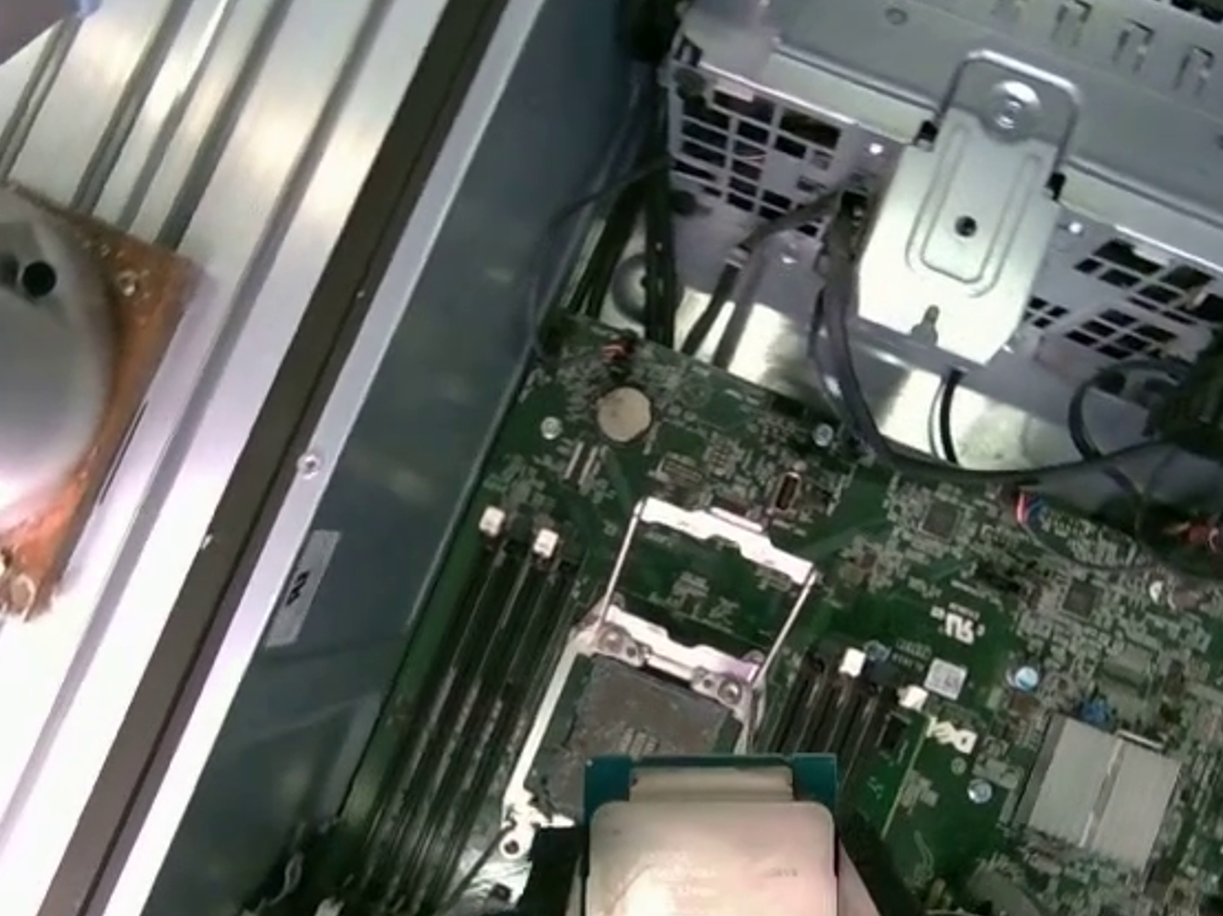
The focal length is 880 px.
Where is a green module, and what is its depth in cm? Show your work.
Pixel: (1025, 698)
Edges: (430, 600), (1196, 906)
Span in pixels = √((1196 − 430)² + (906 − 600)²) = 825 px
Physical span ≈ 29.8 cm
Depth = focal length × physical span ÷ span in pixels = 880 × 29.8 ÷ 825 = 31.8 cm
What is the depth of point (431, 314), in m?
0.23
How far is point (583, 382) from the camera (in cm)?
32.8
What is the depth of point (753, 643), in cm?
32.0
